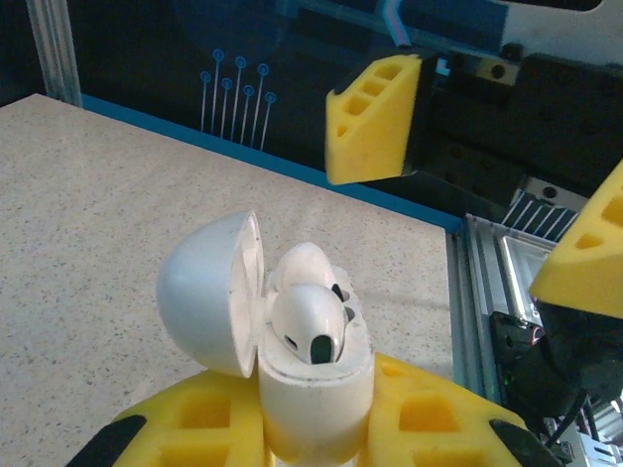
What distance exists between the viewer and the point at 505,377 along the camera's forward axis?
16.08 inches

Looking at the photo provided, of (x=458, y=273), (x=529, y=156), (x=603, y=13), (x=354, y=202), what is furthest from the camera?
(x=354, y=202)

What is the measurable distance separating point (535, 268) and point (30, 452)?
0.63 m

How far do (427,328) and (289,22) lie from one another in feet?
1.47

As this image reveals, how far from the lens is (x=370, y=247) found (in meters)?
0.53

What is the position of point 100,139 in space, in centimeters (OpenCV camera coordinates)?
(-31.7, -14.1, 57.5)

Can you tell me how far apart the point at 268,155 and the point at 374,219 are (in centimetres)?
22.3

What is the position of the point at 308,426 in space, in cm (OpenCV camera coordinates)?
(-0.1, 3.0, 6.0)

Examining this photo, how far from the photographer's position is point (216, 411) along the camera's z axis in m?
0.07

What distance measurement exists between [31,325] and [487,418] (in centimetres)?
39.7

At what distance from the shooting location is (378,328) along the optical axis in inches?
16.80

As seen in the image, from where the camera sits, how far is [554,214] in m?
0.61

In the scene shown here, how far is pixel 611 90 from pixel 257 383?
0.518 ft

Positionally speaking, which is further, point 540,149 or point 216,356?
point 540,149

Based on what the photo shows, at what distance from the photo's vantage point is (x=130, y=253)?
0.43m

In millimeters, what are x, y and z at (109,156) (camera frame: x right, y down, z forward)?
(-289, -111, 549)

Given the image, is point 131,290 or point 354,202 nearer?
point 131,290

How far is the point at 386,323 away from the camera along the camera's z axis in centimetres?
43.6

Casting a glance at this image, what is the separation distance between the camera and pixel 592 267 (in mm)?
103

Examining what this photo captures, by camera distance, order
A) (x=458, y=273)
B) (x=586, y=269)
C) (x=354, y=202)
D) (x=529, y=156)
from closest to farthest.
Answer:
(x=586, y=269) → (x=529, y=156) → (x=458, y=273) → (x=354, y=202)

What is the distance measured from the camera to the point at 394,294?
1.550ft

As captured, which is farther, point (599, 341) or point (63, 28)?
point (63, 28)

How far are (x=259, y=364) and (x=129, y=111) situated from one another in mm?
728
